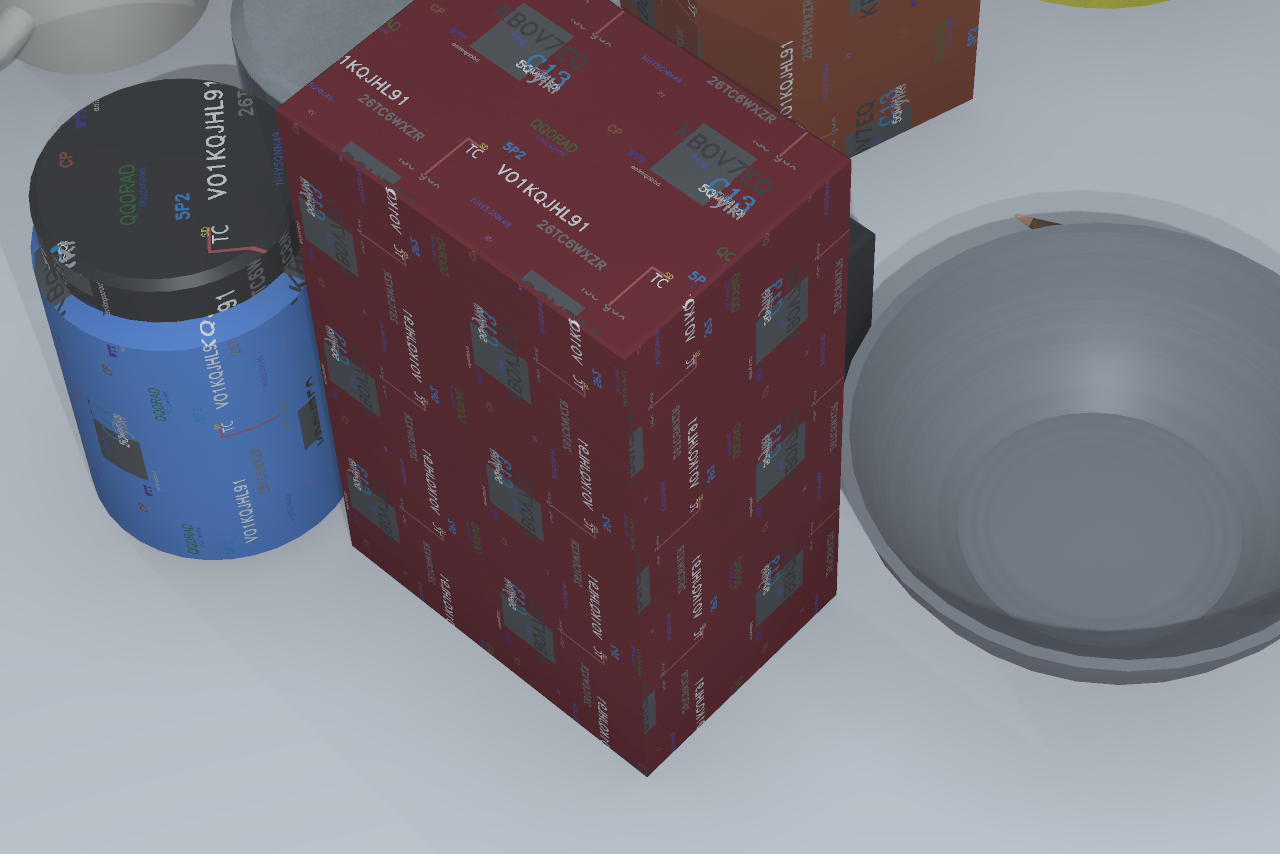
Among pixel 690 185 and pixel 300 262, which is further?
pixel 300 262

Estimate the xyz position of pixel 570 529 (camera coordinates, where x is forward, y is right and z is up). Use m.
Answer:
(0.726, -0.015, -0.022)

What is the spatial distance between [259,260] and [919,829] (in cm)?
20.1

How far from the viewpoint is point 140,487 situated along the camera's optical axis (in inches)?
31.52

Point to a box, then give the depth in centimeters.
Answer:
(579, 348), 66.6 centimeters

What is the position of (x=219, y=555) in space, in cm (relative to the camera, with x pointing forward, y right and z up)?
(81.8, -10.3, -3.1)

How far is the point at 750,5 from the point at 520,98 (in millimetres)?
145

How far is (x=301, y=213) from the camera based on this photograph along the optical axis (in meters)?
0.720

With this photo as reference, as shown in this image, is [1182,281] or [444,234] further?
[1182,281]

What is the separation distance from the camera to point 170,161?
0.758 m

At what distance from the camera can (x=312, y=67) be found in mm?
875

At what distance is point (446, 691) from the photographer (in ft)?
2.634

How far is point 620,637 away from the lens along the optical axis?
74.4cm

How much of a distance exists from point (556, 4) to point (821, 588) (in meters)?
0.171

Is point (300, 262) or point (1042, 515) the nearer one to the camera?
point (300, 262)

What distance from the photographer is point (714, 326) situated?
0.677 meters

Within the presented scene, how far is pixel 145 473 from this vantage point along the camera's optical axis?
0.794 meters

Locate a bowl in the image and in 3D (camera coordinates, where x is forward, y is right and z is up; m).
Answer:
(1079, 450), at (0.834, 0.110, -0.006)

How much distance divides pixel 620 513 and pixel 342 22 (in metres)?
0.233
